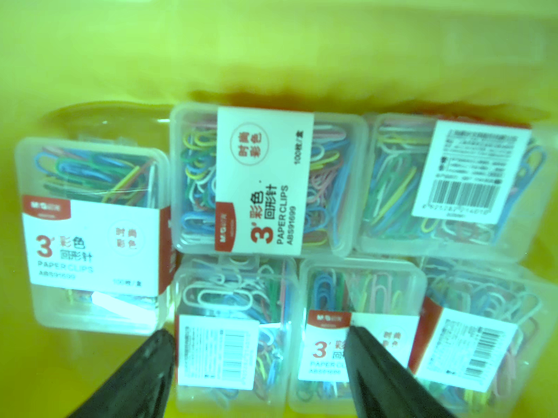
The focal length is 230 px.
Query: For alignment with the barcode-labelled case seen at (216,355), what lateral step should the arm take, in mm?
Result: 18mm left.
